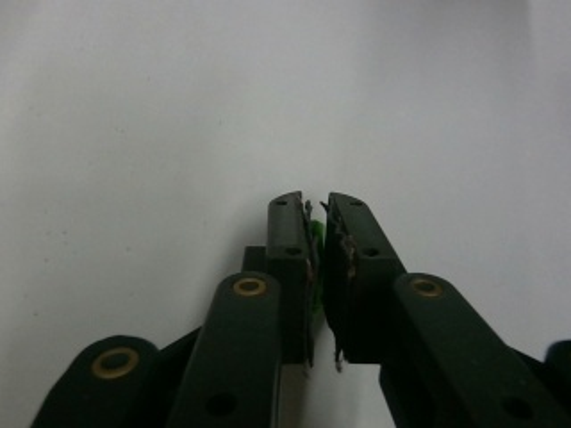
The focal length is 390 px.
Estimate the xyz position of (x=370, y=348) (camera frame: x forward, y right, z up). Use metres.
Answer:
(0.080, 0.017, -0.028)

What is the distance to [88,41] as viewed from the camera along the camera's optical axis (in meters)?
0.12

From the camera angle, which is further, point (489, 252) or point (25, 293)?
point (489, 252)

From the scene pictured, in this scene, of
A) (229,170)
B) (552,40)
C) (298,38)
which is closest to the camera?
(229,170)

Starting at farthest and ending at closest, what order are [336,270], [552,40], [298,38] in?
[552,40], [298,38], [336,270]

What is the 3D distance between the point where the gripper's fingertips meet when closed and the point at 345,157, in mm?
30

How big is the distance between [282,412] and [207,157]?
0.07m

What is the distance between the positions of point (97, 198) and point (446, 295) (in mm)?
92

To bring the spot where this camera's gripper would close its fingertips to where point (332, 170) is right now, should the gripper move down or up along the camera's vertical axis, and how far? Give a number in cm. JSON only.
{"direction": "up", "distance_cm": 2.1}

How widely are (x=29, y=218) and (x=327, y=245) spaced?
0.08 m

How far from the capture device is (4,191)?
104 millimetres

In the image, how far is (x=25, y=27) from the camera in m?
0.12

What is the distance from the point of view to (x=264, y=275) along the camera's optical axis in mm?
72

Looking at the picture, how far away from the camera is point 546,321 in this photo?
4.60 inches

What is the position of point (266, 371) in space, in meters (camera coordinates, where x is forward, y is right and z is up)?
(0.052, -0.003, -0.021)

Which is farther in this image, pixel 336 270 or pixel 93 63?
pixel 93 63

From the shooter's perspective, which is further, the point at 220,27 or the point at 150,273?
the point at 220,27

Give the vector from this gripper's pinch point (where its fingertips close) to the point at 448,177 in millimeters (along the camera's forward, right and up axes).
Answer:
(15, 46, 20)

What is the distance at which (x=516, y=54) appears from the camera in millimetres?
153

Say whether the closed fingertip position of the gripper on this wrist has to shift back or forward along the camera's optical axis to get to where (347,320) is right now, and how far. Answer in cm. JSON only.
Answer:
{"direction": "back", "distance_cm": 3.6}

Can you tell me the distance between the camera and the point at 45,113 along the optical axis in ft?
0.37

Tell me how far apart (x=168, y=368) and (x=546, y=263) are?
11.9 cm

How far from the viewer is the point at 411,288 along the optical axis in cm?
7.0

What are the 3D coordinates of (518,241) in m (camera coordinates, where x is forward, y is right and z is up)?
(0.124, 0.074, -0.009)

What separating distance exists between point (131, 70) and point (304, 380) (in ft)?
0.35

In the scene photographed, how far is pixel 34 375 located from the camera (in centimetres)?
9.1
